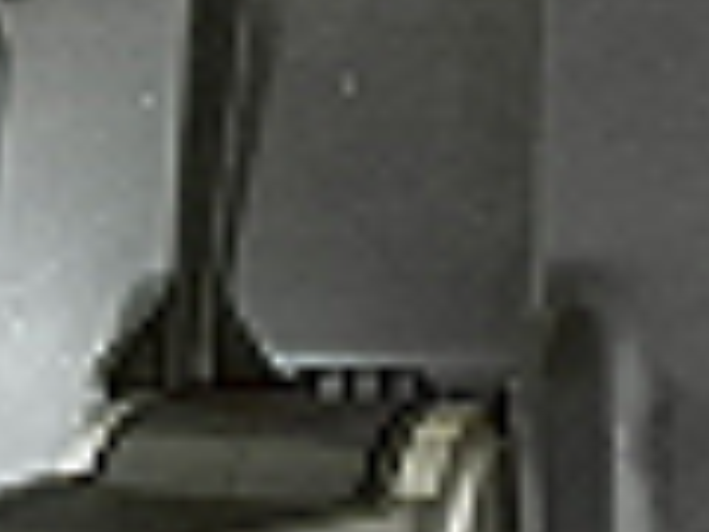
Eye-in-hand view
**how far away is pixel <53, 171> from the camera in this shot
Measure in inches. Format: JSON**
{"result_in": 22}

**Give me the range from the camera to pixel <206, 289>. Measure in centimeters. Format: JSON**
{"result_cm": 52}

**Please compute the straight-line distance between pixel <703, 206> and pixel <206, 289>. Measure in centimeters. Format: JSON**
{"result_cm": 24}

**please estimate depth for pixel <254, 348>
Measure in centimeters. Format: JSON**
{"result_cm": 52}

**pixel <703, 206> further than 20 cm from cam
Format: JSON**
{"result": true}

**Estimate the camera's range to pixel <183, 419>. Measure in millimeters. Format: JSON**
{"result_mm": 426}

